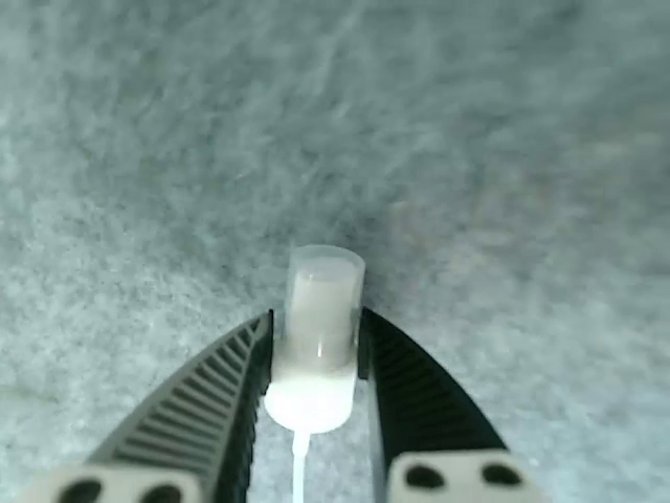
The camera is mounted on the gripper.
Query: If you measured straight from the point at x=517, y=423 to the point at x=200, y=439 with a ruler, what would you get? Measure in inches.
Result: 4.7 inches
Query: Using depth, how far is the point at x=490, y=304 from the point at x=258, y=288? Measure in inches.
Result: 2.9 inches
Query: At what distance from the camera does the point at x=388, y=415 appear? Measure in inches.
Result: 3.5 inches
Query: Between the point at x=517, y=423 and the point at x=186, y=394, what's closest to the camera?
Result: the point at x=186, y=394
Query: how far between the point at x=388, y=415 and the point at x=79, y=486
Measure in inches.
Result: 2.1 inches
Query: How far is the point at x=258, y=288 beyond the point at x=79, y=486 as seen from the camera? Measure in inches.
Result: 3.3 inches
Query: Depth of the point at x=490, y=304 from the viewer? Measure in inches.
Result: 5.7 inches
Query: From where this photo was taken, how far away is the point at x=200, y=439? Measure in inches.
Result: 3.3 inches
